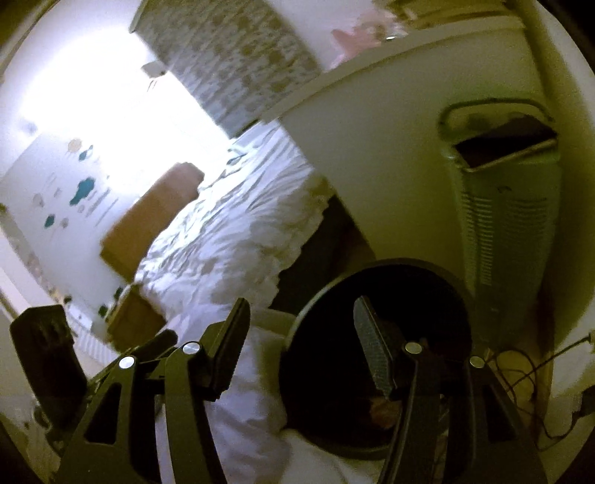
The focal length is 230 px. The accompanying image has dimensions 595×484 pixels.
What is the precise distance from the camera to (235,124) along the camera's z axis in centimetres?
193.4

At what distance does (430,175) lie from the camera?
41.4cm

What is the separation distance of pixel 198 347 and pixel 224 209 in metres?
1.477

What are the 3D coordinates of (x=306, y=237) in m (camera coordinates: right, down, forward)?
(0.023, -0.040, 0.837)

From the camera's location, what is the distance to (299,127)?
1.513 ft

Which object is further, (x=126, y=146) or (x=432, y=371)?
(x=126, y=146)

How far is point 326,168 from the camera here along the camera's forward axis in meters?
0.530

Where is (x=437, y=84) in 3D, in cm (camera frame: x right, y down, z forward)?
(23.4, -27.9, 26.4)

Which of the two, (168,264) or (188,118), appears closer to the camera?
(168,264)

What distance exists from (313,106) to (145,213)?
2482 mm

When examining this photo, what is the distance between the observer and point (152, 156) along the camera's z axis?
2.284m

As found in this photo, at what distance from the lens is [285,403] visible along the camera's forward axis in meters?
0.237

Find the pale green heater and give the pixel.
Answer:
[510, 223]

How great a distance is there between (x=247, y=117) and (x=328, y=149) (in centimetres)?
175.0

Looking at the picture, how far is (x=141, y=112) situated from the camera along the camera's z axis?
2039 mm

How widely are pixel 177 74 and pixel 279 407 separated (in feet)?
8.726

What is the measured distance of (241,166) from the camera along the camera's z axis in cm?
207.8

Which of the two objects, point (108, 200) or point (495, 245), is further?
point (108, 200)

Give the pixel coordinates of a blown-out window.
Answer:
(93, 112)
